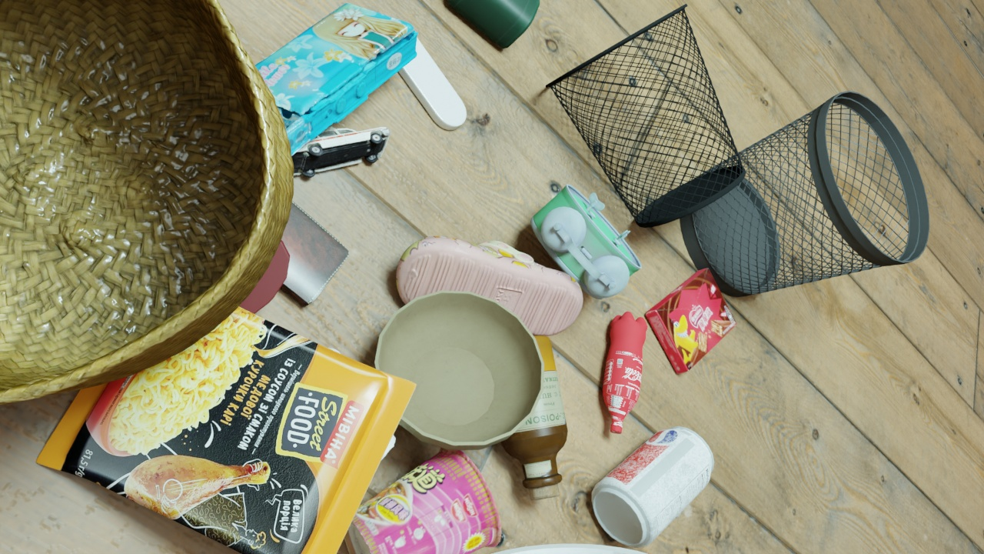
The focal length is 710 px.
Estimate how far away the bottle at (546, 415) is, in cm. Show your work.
Endpoints: (548, 337), (528, 489)
Real span ≈ 15.3 cm
Span in the image = √((548 - 528)² + (489 - 337)²) = 153 px
Distance from the camera = focal length · real span / span in the image = 710 · 15.3 / 153 = 71.0 cm
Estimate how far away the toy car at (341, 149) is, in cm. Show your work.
Endpoints: (292, 159), (388, 137)
Real span ≈ 9.5 cm
Span in the image = √((388 - 292)² + (159 - 137)²) = 98 px
Distance from the camera = focal length · real span / span in the image = 710 · 9.5 / 98 = 68.8 cm
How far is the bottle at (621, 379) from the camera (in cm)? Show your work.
Endpoints: (629, 312), (615, 433)
Real span ≈ 14.0 cm
Span in the image = √((629 - 615)² + (433 - 312)²) = 122 px
Distance from the camera = focal length · real span / span in the image = 710 · 14.0 / 122 = 81.5 cm
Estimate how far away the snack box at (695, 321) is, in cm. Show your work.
Endpoints: (660, 344), (722, 294)
Real span ≈ 10.4 cm
Span in the image = √((722 - 660)² + (344 - 294)²) = 80 px
Distance from the camera = focal length · real span / span in the image = 710 · 10.4 / 80 = 92.3 cm
